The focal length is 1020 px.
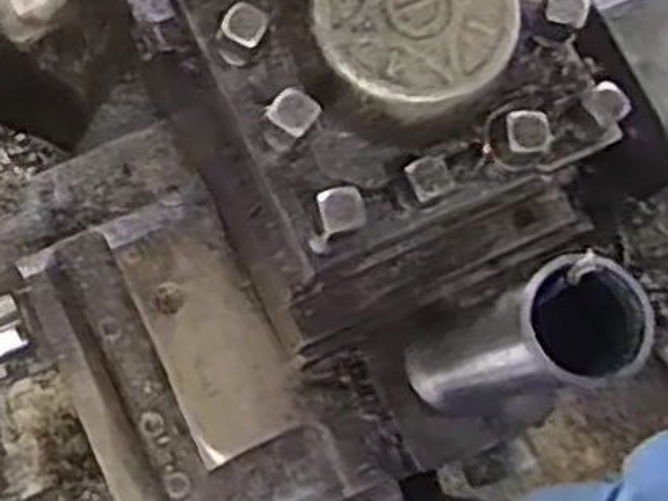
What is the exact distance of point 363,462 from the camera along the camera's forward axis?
0.575 m

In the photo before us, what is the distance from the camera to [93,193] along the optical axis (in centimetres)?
61.6

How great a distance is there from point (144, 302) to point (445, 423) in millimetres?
179

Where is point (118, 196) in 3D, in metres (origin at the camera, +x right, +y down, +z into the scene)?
(-0.133, -0.033, 0.618)

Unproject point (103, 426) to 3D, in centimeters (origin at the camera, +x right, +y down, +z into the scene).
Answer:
(-12.9, 9.9, 56.2)

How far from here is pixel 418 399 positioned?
1.884ft

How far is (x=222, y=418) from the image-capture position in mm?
574

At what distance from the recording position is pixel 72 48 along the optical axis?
729 mm

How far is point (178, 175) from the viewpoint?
2.040 ft

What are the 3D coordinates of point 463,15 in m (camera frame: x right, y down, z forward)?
(0.050, -0.093, 0.407)

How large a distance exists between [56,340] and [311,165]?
0.734 feet

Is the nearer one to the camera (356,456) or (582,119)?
(582,119)

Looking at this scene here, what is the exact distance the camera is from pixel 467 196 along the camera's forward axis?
0.434m

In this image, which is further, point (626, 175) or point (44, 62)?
point (44, 62)

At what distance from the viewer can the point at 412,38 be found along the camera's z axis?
402mm

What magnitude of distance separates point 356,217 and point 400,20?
8.1 cm

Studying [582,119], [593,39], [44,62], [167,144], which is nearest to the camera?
[582,119]

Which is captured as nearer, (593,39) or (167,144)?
(593,39)

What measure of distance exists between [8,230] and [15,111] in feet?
1.094

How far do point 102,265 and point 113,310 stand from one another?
1.10 inches

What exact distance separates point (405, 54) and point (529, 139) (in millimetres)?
61

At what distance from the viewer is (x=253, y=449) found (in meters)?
0.571

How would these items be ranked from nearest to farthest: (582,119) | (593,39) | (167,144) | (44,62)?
1. (582,119)
2. (593,39)
3. (167,144)
4. (44,62)
